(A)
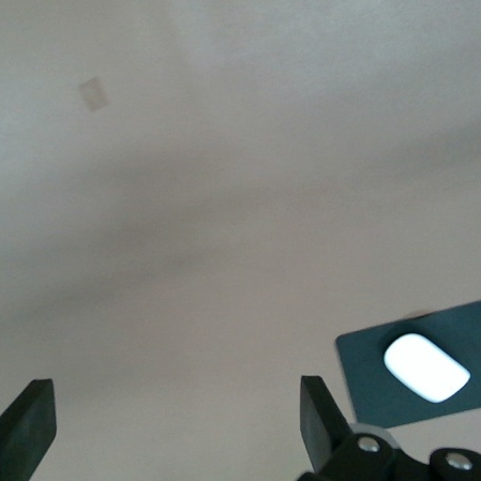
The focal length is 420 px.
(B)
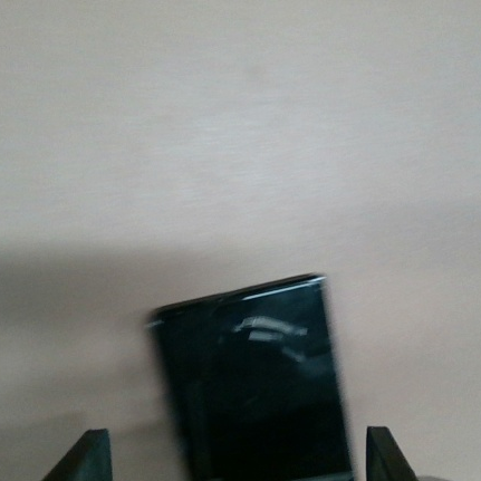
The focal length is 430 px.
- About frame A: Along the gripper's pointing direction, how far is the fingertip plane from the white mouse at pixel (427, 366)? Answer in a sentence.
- Ignoring sideways offset, the white mouse at pixel (427, 366) is ahead of the fingertips along the gripper's pointing direction by 32.1 centimetres.
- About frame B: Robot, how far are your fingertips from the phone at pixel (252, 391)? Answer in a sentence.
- Distance from the claw tips to the phone at pixel (252, 391) is estimated at 1.9 centimetres.
